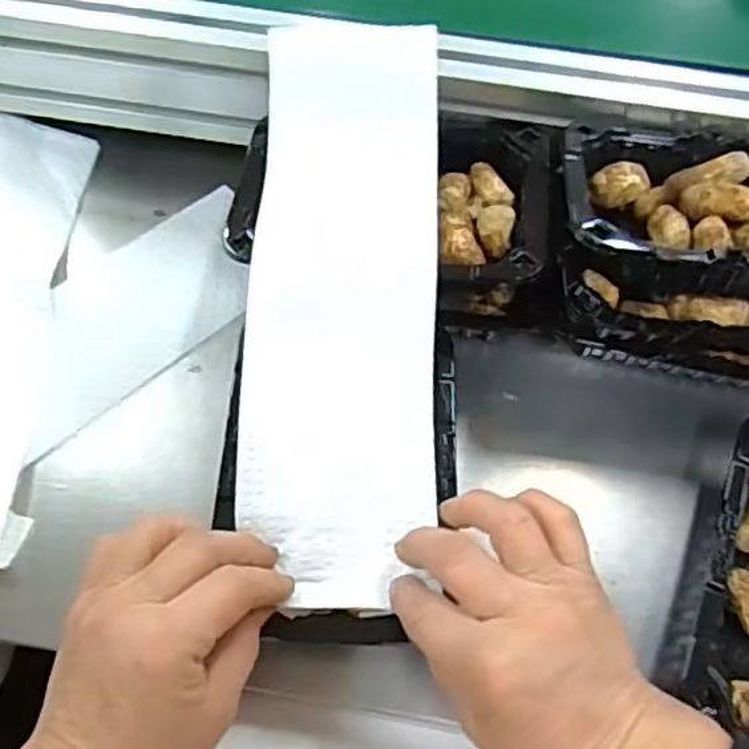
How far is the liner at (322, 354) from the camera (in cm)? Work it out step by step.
Edge pixels: (337, 22), (337, 608)
True span ≈ 32.9 cm
Apparent span = 608 − 22 = 586 px
Focal length ≈ 760 px
Distance = focal length × true span ÷ apparent span = 760 × 32.9 ÷ 586 = 42.7 cm
